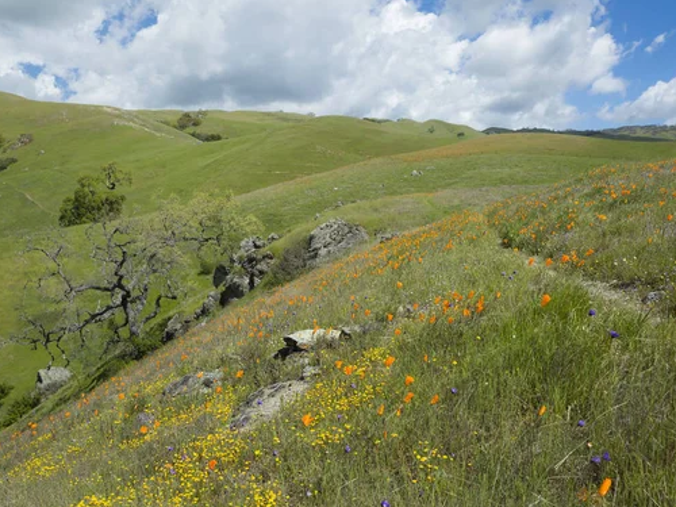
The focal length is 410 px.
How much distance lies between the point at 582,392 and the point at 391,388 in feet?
5.26

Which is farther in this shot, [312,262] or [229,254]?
[229,254]

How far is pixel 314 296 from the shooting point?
1132 centimetres

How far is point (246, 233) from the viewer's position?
42.7 m

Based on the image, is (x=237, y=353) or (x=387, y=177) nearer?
(x=237, y=353)

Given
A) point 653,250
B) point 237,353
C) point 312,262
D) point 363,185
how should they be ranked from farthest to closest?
point 363,185 → point 312,262 → point 237,353 → point 653,250

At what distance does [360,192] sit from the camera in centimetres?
5000

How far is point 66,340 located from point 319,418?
41.9 metres

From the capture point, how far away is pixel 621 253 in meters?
6.88

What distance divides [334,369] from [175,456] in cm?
198

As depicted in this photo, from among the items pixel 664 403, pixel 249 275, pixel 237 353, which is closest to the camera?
pixel 664 403

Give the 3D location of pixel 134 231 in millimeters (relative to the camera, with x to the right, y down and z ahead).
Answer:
(-20684, -2206, 41028)

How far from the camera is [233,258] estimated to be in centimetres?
3648

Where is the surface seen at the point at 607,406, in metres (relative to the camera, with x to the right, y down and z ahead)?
(1.95, 1.11, 3.00)

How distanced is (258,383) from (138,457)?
1.89 m

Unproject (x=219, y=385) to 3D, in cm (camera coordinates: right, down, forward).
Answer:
(-187, 209, 644)

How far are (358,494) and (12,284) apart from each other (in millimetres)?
55790

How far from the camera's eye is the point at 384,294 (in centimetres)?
836

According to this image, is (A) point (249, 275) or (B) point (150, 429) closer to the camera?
(B) point (150, 429)

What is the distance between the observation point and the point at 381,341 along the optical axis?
542 centimetres

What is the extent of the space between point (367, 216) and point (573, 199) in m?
19.2

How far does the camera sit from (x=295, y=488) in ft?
10.5

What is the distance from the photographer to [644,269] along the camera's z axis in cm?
619
